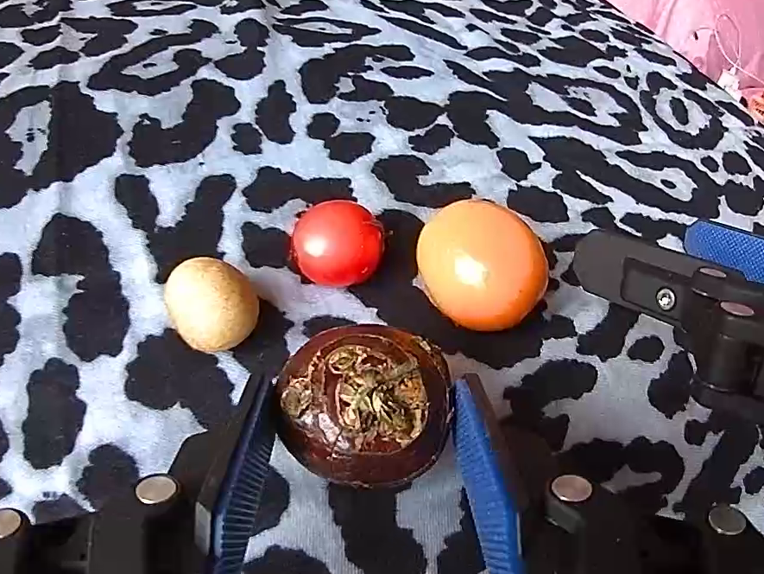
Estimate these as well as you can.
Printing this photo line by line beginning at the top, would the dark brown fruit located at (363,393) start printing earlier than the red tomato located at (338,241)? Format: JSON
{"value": "no"}
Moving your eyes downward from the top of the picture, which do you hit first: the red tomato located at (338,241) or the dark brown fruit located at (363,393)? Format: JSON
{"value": "the red tomato"}
